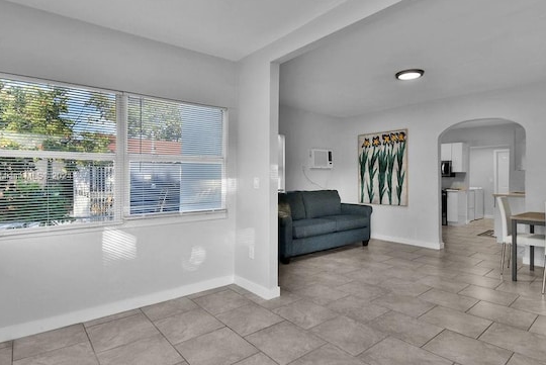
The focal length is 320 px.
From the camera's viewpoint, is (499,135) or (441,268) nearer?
(441,268)

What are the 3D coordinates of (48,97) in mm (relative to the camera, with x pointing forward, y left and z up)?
(2522, 1818, 686)

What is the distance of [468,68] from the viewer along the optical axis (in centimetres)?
385

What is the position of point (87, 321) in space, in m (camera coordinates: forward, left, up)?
(2.70, 1.58, -1.17)

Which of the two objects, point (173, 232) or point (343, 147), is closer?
point (173, 232)

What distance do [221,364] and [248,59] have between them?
289 centimetres

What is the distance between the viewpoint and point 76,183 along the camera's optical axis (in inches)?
105

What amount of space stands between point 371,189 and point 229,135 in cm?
383

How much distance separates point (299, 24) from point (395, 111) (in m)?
3.79

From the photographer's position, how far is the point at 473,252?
210 inches

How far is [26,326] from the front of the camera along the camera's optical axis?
244cm

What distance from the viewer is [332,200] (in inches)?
232

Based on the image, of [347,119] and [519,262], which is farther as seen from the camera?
[347,119]

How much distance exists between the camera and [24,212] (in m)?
2.43

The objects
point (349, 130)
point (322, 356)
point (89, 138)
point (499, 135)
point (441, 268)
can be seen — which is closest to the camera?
point (322, 356)

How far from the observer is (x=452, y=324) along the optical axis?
2735 millimetres

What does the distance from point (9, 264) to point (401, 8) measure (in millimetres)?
3374

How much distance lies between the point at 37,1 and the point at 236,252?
2.88m

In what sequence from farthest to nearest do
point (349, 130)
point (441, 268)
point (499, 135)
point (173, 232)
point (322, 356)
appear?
point (499, 135)
point (349, 130)
point (441, 268)
point (173, 232)
point (322, 356)

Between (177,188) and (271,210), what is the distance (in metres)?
0.99

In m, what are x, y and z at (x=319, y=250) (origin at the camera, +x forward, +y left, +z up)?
(4.99, -0.70, -1.04)

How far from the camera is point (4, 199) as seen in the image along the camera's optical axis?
2.35 m

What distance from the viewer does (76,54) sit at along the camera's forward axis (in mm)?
2638
